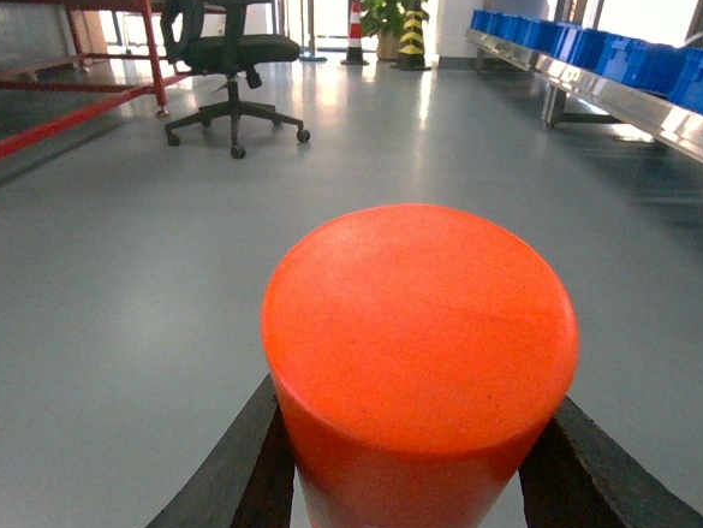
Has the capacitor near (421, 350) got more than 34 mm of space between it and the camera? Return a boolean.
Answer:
true
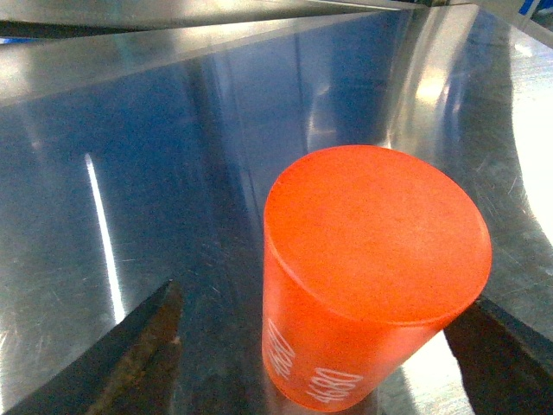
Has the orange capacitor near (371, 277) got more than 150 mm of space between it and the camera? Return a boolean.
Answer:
false
